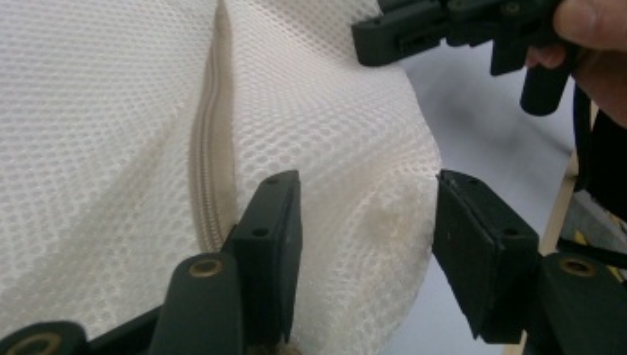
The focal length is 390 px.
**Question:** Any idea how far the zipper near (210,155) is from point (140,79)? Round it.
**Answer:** ~9 cm.

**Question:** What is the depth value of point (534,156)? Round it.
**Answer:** ~29 cm.

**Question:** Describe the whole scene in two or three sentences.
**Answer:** White mesh fabric with a beige zipper fills much of the view, in front of a pale, smooth surface. The black fingers of the camera's own gripper reach in from the bottom, on either side of part of the fabric. At the upper right, part of a person's hand is next to another black device that reaches the fabric.

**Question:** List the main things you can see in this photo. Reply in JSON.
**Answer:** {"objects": ["white mesh fabric item", "beige zipper", "black gripper fingers", "another black gripper or tool", "part of a person's hand", "pale surface"]}

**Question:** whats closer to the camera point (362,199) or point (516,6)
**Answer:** Point (362,199).

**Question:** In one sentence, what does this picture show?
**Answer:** Black gripper fingers are positioned around a piece of white mesh fabric with a beige zipper, while part of a hand and another black device show at the upper right.

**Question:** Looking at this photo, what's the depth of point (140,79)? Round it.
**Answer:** ~18 cm.

